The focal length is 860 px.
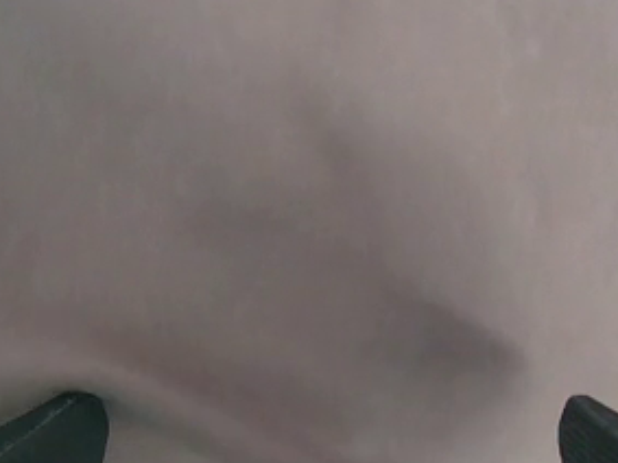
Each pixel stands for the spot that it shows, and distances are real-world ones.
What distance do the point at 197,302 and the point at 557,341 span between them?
6.9cm

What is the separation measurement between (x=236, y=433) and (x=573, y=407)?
0.197 ft

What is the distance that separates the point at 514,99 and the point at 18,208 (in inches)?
3.35

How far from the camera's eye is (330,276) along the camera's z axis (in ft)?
0.50

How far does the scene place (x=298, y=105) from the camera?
14.4 cm

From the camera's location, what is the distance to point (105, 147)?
0.14 m

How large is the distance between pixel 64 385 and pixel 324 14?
3.01 inches

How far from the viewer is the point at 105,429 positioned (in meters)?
0.15

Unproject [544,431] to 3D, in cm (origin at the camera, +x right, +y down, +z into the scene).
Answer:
(4.7, 4.0, 16.7)

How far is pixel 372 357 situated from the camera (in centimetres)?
15.7

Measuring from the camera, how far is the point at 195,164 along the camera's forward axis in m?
0.14

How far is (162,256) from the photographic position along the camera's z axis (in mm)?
146

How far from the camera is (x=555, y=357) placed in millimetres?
164

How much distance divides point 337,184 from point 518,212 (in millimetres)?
34

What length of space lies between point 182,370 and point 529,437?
70 millimetres

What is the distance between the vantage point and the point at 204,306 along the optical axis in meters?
0.15

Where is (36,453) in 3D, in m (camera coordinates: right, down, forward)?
(-0.038, 0.031, 0.118)

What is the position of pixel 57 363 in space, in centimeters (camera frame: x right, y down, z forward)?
(-4.3, 2.3, 14.7)
